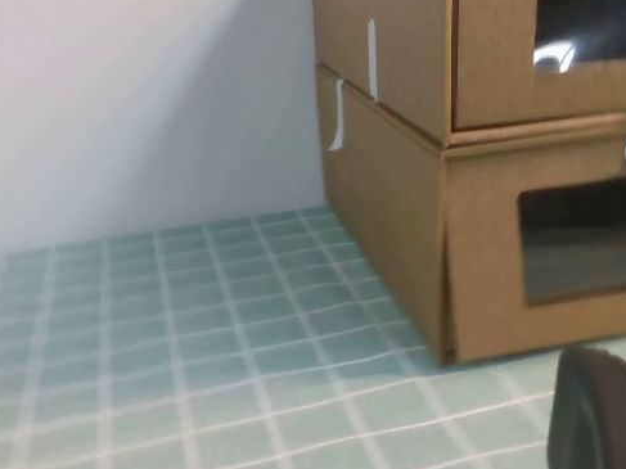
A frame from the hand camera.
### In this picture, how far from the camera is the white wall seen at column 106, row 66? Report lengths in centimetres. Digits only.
71.7

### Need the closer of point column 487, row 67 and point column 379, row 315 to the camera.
point column 487, row 67

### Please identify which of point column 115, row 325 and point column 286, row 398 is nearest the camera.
point column 286, row 398

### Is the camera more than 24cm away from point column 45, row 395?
Yep

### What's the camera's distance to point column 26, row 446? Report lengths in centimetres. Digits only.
45.9

